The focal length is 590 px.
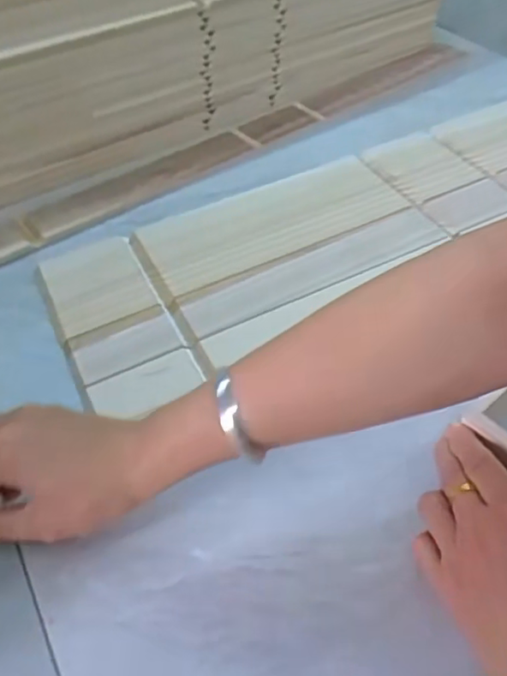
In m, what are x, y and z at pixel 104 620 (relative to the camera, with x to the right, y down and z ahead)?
(-0.092, 0.174, 0.367)

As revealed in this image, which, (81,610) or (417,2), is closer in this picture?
(81,610)

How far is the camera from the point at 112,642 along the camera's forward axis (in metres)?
0.358

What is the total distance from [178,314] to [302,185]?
219 mm

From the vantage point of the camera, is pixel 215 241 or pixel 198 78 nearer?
pixel 215 241

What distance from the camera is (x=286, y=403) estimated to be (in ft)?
1.057

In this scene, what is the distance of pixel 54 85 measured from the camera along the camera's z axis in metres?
0.623

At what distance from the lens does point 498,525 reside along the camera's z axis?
12.54 inches

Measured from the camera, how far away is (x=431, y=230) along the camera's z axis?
57.4 cm

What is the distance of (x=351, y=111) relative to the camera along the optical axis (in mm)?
755

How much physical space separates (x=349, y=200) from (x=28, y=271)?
13.11 inches

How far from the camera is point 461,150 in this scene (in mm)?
661

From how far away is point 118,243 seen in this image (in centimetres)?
59.8

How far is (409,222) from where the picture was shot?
58.7cm

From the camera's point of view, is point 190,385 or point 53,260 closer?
point 190,385

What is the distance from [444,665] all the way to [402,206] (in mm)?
428

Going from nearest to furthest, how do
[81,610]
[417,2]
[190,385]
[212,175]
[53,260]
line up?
[81,610] → [190,385] → [53,260] → [212,175] → [417,2]

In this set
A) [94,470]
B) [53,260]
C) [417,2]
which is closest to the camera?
[94,470]

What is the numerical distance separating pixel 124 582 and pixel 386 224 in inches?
15.94

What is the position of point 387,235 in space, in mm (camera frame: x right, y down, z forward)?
(133, -102, 573)

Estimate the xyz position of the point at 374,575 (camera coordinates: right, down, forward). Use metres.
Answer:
(0.077, 0.150, 0.370)

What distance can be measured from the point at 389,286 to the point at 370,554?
0.184 m

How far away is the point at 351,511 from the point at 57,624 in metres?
0.199
